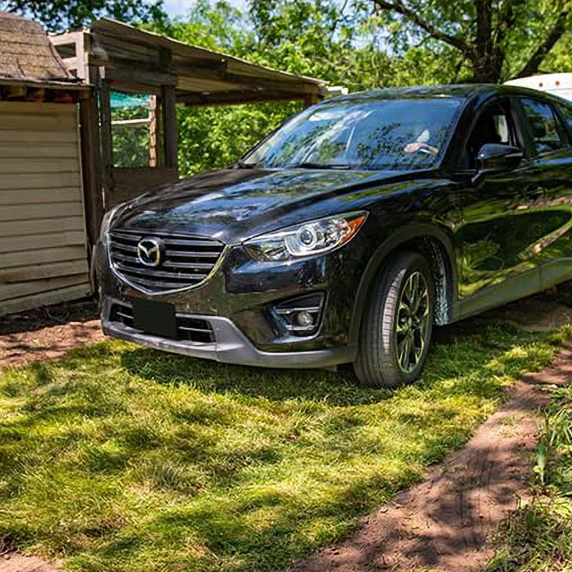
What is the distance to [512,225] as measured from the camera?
5415mm

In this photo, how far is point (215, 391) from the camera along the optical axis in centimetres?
459

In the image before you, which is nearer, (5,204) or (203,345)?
(203,345)

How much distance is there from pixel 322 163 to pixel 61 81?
10.3ft

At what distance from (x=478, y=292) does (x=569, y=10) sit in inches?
416

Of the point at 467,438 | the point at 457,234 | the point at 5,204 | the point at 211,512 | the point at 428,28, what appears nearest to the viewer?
the point at 211,512

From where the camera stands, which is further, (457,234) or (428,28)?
(428,28)

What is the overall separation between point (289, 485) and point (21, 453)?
132 centimetres

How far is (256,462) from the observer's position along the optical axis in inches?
143

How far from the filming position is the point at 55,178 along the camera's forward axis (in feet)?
24.5

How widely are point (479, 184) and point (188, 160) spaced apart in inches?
459

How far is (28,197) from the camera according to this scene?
7.28m

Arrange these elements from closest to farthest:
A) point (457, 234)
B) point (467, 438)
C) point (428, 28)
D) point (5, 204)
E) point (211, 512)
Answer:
point (211, 512) < point (467, 438) < point (457, 234) < point (5, 204) < point (428, 28)

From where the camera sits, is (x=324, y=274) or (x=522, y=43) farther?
(x=522, y=43)

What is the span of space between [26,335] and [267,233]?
305cm

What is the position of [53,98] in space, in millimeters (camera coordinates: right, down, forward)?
(-2101, -1700, 7257)

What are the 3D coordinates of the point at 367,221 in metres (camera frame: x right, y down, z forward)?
(0.44, -0.35, 4.25)

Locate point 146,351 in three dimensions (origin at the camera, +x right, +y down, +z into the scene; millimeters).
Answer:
(-970, 455, 5525)

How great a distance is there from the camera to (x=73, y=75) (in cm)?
750

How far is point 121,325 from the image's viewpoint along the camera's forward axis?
4.72 meters

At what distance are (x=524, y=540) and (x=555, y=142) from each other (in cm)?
417

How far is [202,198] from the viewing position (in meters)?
4.67

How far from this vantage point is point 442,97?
544 cm
